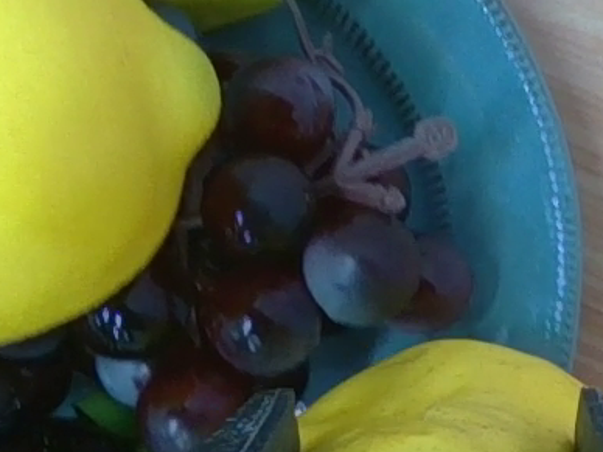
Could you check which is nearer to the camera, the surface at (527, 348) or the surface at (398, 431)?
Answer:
surface at (398, 431)
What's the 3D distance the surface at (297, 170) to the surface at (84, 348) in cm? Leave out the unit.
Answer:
5.4
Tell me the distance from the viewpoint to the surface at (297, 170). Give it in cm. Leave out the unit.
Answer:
17.8
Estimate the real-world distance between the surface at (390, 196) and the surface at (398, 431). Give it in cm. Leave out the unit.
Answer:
5.8
